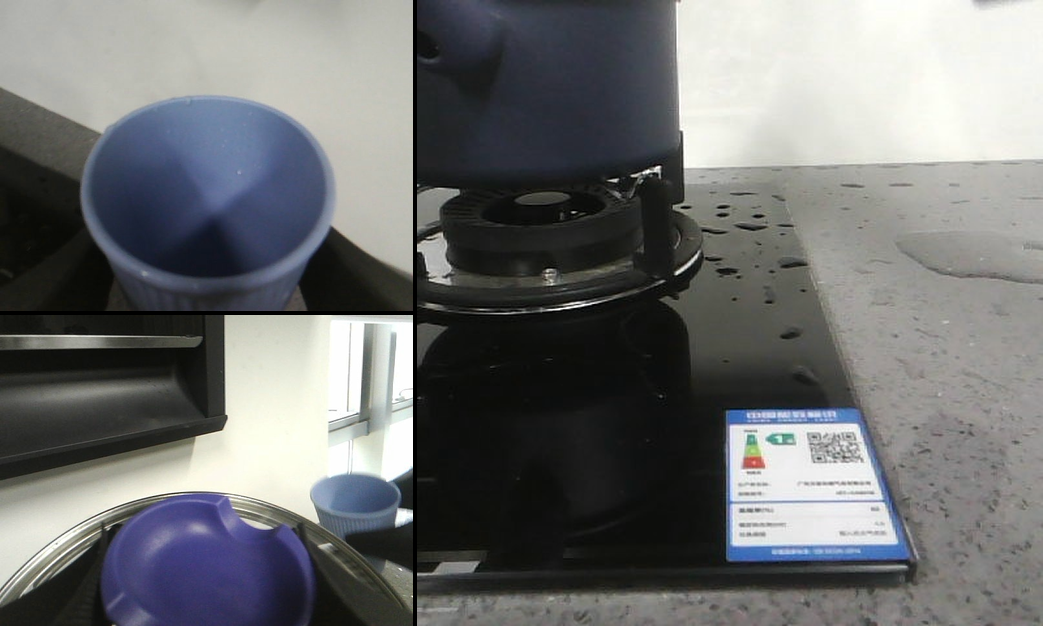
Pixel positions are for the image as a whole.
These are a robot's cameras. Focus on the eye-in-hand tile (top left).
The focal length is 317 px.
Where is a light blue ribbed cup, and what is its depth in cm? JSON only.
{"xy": [207, 187], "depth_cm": 15.3}
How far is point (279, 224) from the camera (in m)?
0.132
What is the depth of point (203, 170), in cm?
14.9
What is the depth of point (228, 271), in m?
0.158
